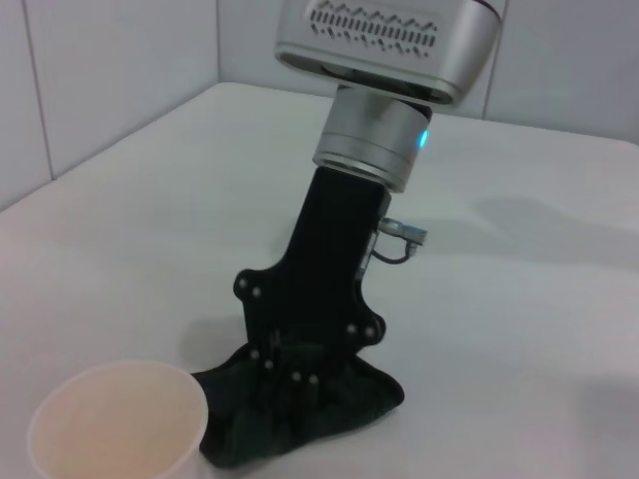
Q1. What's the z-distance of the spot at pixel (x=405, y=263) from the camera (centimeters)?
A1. ~54 centimeters

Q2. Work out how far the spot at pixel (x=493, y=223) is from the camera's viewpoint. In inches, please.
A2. ~24 inches

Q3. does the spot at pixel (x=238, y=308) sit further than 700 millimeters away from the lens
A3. nope

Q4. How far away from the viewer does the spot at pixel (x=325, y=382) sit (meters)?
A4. ~0.36 meters

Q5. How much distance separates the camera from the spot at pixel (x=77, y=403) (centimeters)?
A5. ~28 centimeters

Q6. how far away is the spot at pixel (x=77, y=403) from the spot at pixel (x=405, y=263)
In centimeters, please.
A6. ~32 centimeters

